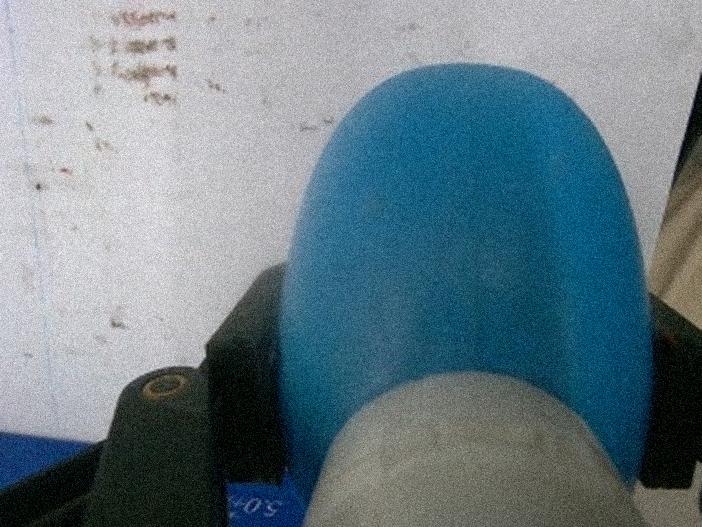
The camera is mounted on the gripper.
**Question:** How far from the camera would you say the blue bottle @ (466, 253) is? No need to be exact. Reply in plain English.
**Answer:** The distance from the camera to the blue bottle @ (466, 253) comes out to 72 mm.

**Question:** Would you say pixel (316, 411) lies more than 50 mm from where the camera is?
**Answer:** yes

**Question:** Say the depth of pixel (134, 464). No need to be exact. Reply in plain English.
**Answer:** Judging by eye, pixel (134, 464) is 60 mm from the camera.

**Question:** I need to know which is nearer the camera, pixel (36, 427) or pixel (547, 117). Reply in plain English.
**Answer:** For pixel (36, 427) versus pixel (547, 117), closer to the camera is pixel (547, 117).

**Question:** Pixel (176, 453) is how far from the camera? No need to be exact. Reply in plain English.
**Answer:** The camera depth at pixel (176, 453) is 61 mm.

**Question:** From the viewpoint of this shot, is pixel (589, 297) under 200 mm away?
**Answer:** yes

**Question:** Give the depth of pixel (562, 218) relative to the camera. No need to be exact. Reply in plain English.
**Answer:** The photo places pixel (562, 218) at a depth of 73 mm.

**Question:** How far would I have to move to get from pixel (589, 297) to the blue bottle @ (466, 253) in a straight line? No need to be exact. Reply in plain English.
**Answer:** The 3D distance between pixel (589, 297) and the blue bottle @ (466, 253) comes to 21 mm.

